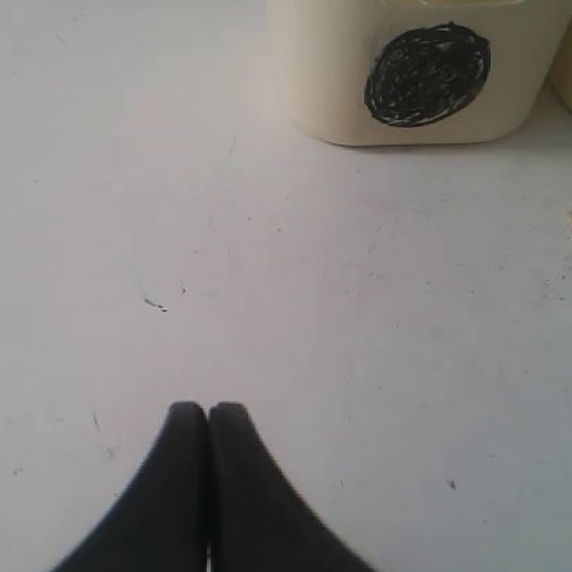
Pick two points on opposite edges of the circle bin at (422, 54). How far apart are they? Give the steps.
Physical span ≈ 15.7 cm
Edge pixels: (274, 58), (552, 58)
Apparent span = 552 − 274 = 278 px
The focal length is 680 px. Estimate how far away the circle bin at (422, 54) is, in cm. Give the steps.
Distance from the camera = focal length × physical span ÷ apparent span = 680 × 15.7 ÷ 278 = 38.4 cm
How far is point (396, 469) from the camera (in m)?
0.254
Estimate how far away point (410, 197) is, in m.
0.381
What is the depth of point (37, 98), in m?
0.471
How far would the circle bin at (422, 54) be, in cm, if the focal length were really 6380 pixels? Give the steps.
Distance from the camera = focal length × physical span ÷ apparent span = 6380 × 15.7 ÷ 278 = 360.3 cm
